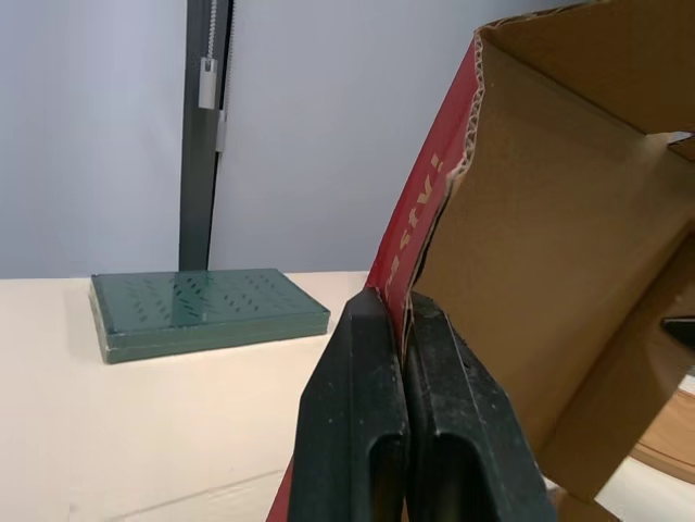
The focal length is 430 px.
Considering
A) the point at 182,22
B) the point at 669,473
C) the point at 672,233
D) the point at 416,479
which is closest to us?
the point at 416,479

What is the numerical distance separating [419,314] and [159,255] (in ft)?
2.328

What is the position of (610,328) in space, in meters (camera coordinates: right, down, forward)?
(0.148, 0.038, 0.243)

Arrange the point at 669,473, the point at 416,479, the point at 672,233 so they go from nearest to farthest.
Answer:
1. the point at 416,479
2. the point at 672,233
3. the point at 669,473

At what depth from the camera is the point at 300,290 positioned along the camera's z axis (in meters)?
0.545

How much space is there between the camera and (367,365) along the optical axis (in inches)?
2.59

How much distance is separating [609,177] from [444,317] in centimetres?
15.5

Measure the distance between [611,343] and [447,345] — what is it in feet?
0.743

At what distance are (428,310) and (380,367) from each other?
0.051 feet

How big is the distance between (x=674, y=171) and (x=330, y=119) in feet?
2.201

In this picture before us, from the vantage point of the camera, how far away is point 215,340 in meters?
0.422

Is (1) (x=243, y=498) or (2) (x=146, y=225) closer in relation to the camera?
(1) (x=243, y=498)

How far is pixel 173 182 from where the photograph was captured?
0.689 m

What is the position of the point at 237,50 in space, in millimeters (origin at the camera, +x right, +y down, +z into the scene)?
(-184, -343, 691)

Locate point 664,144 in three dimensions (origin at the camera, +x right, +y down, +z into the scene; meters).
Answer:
(0.142, -0.054, 0.193)

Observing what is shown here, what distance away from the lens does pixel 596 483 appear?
252mm

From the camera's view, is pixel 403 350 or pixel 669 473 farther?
pixel 669 473

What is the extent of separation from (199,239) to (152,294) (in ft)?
0.938

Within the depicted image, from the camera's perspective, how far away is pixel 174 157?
2.232ft

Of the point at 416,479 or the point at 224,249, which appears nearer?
the point at 416,479

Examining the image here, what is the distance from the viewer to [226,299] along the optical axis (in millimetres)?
479

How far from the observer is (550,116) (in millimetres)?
154

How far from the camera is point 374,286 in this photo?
0.089 m
